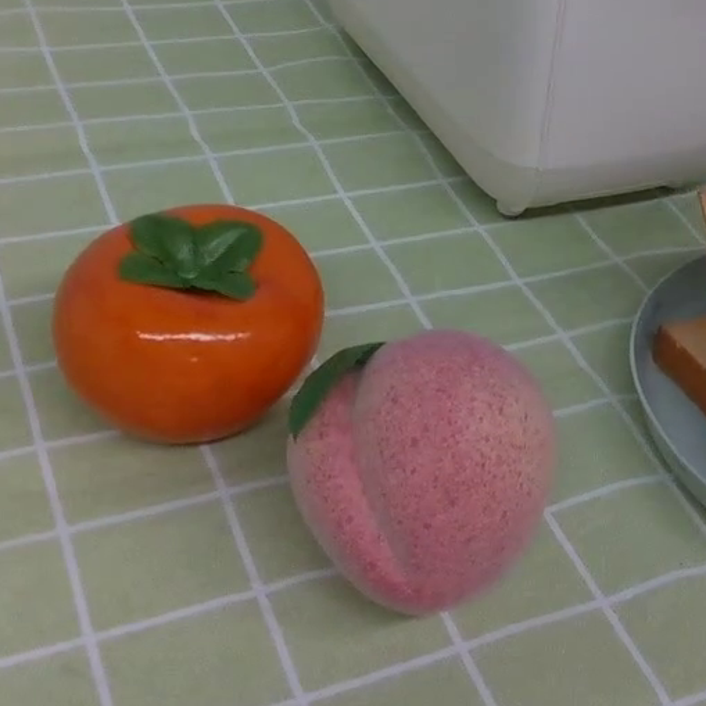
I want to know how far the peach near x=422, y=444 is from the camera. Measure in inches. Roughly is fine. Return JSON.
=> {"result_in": 13}
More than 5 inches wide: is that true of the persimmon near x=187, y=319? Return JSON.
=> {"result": false}
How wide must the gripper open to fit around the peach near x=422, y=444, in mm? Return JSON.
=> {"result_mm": 73}
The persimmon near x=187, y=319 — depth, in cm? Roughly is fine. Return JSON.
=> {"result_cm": 37}
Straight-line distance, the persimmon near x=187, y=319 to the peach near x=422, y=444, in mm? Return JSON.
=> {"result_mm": 87}
